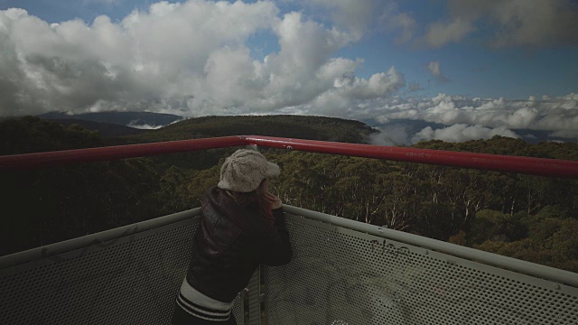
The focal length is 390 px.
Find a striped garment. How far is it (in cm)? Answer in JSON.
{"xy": [202, 304], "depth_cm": 174.0}
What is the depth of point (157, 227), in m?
1.699
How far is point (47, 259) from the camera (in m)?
1.387
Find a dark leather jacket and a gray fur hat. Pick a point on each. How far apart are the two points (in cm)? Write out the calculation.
Dark leather jacket: pixel (234, 246), depth ~ 173.6 cm
Gray fur hat: pixel (246, 171), depth ~ 174.1 cm
Offset across the image ~ 33.5 cm
Depth offset = 174.1 - 173.6 = 0.5 cm
Total distance = sqrt(offset across the image**2 + depth offset**2) = sqrt(33.5**2 + 0.5**2) = 33.5 cm
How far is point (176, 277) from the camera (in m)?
1.827
